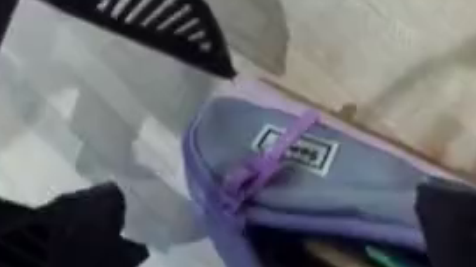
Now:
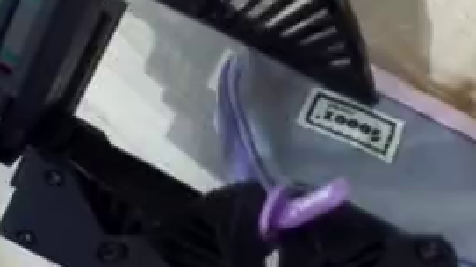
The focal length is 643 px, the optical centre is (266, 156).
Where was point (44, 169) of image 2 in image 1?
moved
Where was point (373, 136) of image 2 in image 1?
moved
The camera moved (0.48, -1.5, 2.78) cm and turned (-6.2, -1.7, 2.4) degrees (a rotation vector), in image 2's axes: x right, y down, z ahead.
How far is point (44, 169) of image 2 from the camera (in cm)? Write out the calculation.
In image 1: it moved, so can't triangulate
Depth ~ 20.9 cm
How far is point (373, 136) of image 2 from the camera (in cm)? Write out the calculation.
In image 1: it moved, so can't triangulate
Depth ~ 24.8 cm
